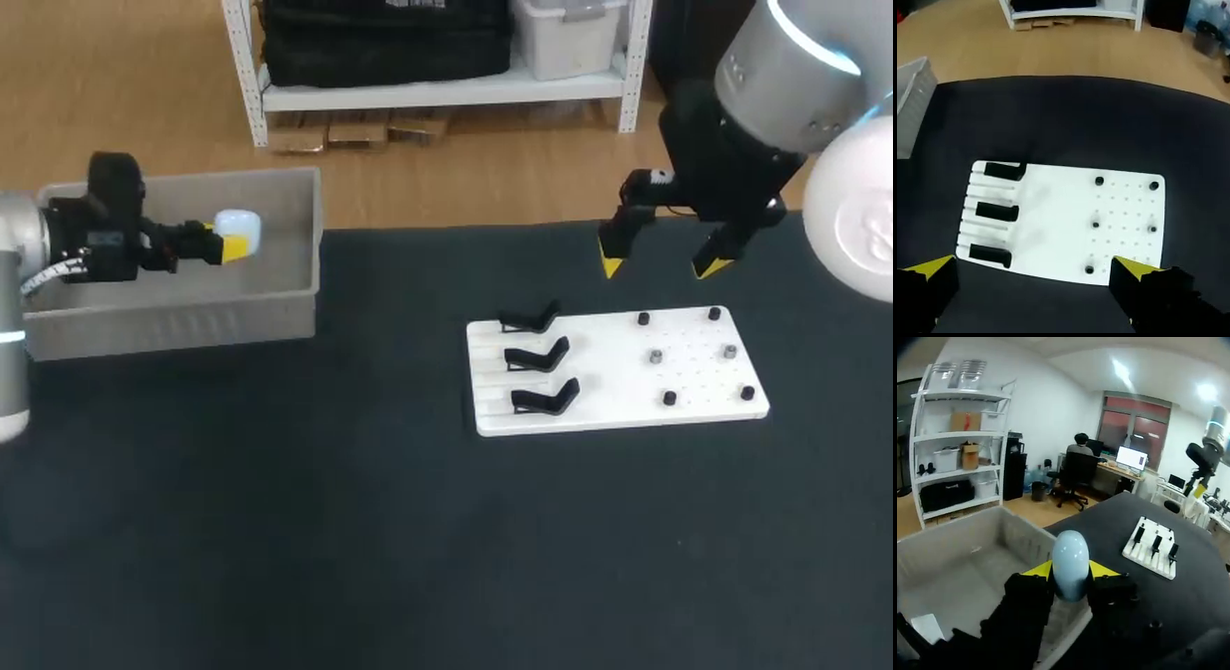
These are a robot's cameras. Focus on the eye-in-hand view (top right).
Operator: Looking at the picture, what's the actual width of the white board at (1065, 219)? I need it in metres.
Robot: about 0.161 metres
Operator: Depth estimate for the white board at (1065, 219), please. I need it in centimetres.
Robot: about 28.4 centimetres
